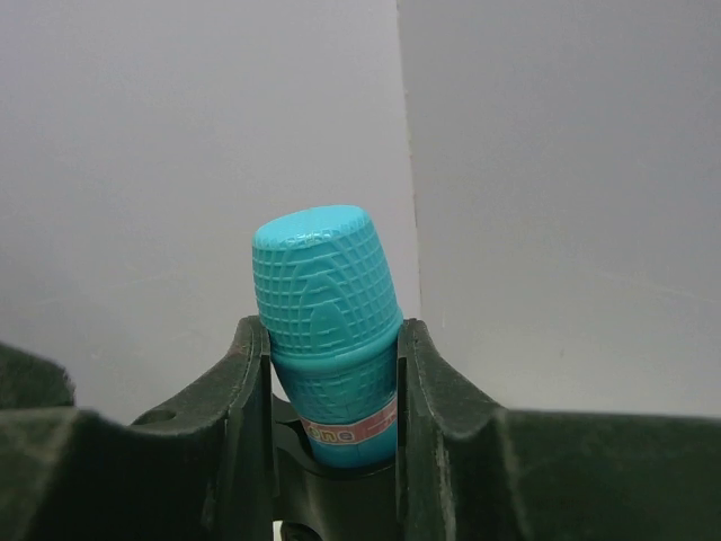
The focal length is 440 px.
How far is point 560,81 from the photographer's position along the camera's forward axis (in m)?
0.41

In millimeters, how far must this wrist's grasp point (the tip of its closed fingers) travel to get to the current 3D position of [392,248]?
456

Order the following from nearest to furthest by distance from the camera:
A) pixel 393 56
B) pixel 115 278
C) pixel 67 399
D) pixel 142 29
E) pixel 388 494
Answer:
pixel 67 399, pixel 388 494, pixel 142 29, pixel 115 278, pixel 393 56

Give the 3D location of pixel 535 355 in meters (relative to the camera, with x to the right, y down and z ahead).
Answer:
(0.213, 0.102, 0.545)

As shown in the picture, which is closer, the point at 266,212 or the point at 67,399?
the point at 67,399

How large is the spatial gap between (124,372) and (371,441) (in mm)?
351

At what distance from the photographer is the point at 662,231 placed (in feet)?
1.28

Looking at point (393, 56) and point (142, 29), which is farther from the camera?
point (393, 56)

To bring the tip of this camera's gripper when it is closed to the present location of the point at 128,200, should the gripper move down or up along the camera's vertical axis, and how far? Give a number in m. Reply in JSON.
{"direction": "up", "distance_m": 0.081}

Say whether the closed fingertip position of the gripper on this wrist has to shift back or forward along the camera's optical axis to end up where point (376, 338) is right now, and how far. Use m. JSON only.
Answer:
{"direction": "back", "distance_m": 0.025}

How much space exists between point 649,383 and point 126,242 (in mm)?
520

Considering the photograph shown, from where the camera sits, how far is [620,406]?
1.578 ft

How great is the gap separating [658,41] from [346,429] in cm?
39.3

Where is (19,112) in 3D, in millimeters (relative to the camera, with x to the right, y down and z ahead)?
(-244, -114, 311)

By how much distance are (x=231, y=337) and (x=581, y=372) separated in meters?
0.39

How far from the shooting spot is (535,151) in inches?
17.89

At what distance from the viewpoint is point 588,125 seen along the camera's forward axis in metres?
0.41

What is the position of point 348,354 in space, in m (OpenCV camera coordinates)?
(-0.004, 0.022, 0.120)

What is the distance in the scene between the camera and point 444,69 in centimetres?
50.0

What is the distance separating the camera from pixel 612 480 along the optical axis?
0.03 meters

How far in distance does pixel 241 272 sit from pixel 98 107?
192mm

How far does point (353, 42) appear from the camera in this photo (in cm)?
47.9

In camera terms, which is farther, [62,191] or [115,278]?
[115,278]

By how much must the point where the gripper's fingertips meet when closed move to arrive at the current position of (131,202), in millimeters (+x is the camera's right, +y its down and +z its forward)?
(-191, -80, 223)

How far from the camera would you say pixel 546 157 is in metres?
0.45

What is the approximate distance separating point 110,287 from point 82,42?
0.19m

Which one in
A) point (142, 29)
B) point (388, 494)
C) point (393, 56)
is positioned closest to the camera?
point (388, 494)
